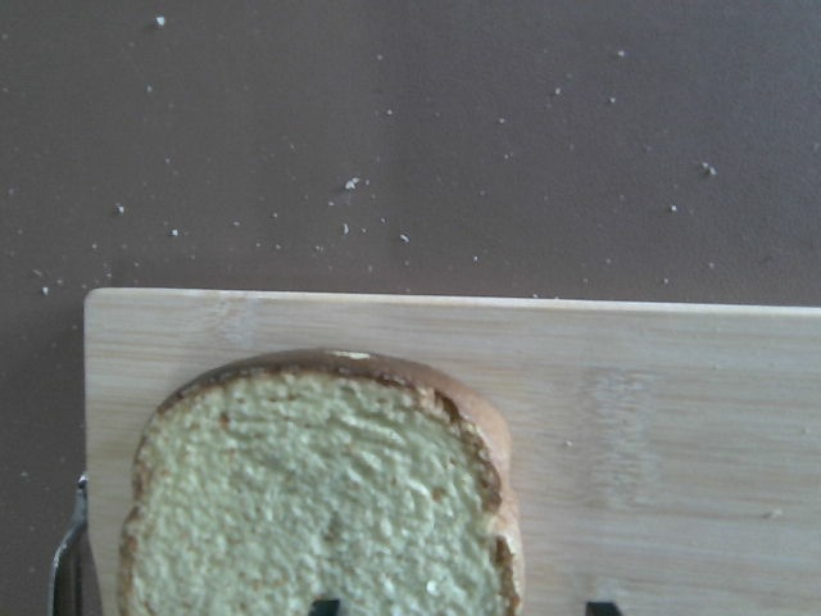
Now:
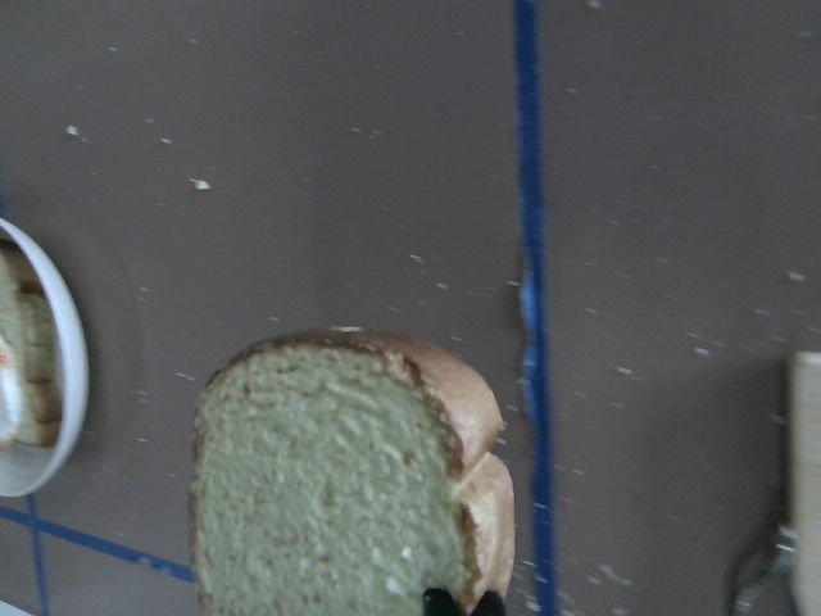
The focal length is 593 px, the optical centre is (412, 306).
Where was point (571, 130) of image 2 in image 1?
out of view
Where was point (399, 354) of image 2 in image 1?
moved
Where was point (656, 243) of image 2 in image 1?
[1, 173]
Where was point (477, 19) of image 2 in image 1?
out of view
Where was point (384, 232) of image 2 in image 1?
out of view
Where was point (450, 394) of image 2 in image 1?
moved
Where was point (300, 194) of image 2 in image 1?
out of view
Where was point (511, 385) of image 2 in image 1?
out of view
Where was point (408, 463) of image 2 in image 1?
moved
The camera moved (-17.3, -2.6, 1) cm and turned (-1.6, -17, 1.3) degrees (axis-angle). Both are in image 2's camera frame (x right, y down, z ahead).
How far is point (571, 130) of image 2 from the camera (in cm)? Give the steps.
Same point in image 1: out of view, so can't triangulate
Depth ≈ 24.0 cm
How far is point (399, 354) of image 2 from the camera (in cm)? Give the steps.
Same point in image 1: it moved, so can't triangulate
Depth ≈ 12.9 cm
